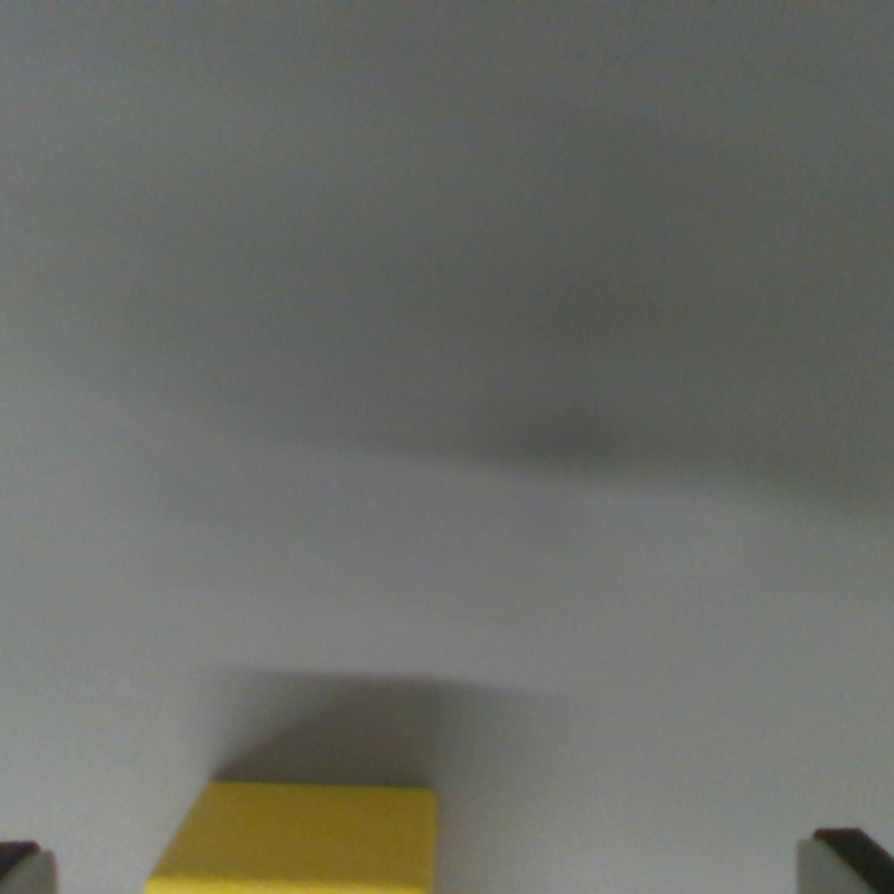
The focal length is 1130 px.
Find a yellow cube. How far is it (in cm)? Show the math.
Pixel: (252, 837)
Opposite edges: (174, 838), (434, 838)
Size in the image = 434 − 174 = 260 px
True size ≈ 4.2 cm
Distance from the camera = focal length × true size / size in the image = 1130 × 4.2 / 260 = 18.3 cm
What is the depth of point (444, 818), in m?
0.21
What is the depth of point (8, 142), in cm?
20.7
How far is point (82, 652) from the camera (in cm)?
21.2
